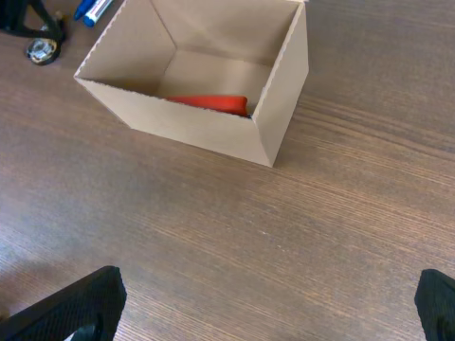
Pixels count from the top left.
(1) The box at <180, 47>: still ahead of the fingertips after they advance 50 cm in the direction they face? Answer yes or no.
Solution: no
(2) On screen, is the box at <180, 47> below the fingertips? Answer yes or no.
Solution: no
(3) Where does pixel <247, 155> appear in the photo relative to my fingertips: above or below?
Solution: above
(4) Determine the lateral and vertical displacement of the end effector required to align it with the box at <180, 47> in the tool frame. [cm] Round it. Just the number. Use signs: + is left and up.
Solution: 13, 5
